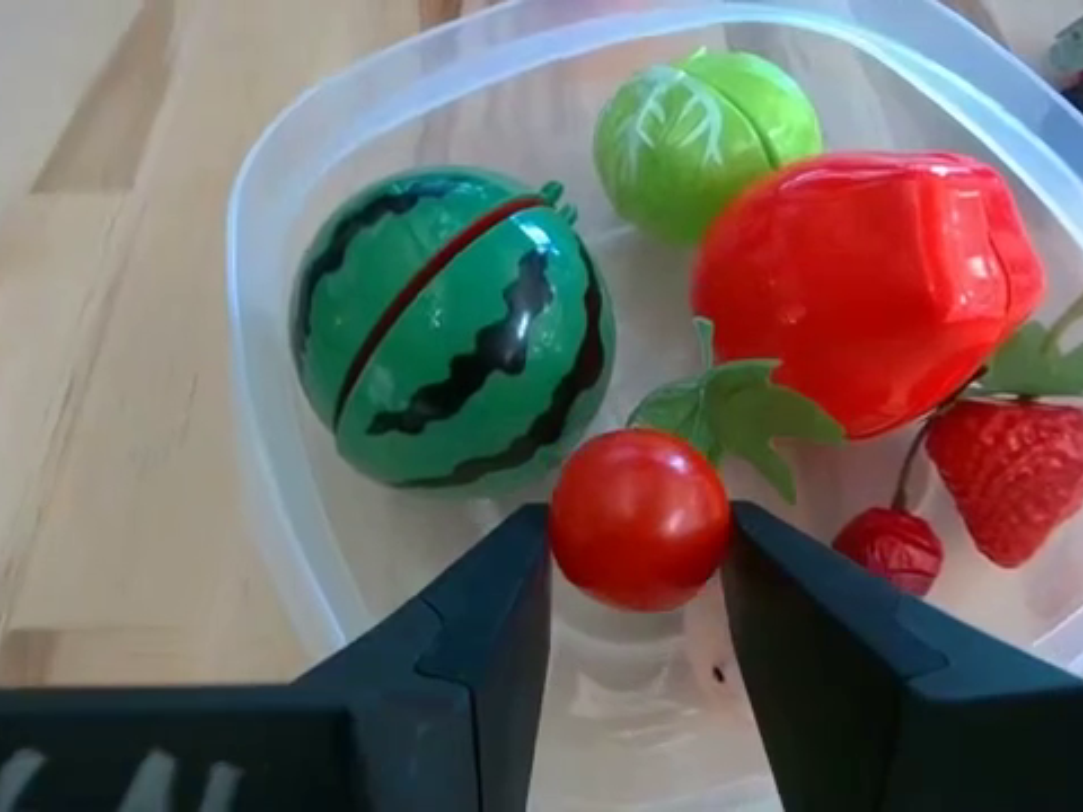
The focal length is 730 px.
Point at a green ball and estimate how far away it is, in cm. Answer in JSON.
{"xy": [709, 136], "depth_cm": 15.9}
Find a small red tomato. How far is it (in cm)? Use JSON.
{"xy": [639, 501], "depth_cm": 9.4}
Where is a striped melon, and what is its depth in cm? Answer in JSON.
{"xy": [450, 316], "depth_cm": 11.6}
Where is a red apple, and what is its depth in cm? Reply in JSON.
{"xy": [858, 269], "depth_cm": 12.6}
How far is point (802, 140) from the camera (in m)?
0.16
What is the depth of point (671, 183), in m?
0.17
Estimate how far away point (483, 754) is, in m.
0.06
